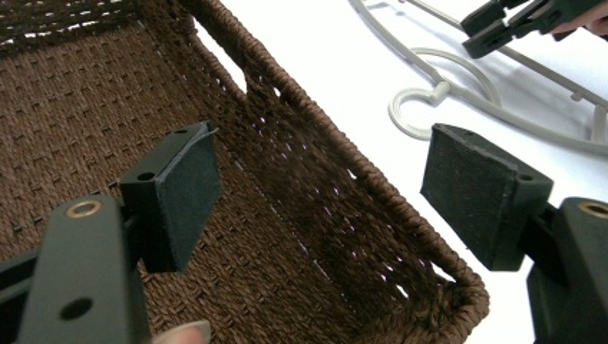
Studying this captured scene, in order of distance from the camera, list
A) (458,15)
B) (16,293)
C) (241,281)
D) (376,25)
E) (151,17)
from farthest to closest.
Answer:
1. (458,15)
2. (376,25)
3. (151,17)
4. (241,281)
5. (16,293)

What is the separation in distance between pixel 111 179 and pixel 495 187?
0.241 meters

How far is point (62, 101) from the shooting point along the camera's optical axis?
0.255 metres

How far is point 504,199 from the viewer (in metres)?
0.079

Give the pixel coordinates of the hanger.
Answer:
(440, 91)

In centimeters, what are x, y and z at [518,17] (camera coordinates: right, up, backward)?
(19.8, 14.3, -28.6)

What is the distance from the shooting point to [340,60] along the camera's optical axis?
339 millimetres

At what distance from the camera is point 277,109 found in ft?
0.533

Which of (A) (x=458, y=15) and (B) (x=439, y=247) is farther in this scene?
(A) (x=458, y=15)

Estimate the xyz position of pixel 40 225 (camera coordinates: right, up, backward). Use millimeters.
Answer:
(-173, -35, -203)

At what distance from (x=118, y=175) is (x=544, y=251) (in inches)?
9.82

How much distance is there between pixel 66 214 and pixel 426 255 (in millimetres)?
114

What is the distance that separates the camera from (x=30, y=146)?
230 millimetres

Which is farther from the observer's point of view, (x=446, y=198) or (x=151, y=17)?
(x=151, y=17)

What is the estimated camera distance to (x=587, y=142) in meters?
0.323

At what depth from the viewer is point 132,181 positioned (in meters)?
0.074

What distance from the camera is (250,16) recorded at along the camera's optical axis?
35.8cm

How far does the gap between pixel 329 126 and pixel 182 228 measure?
7.3cm
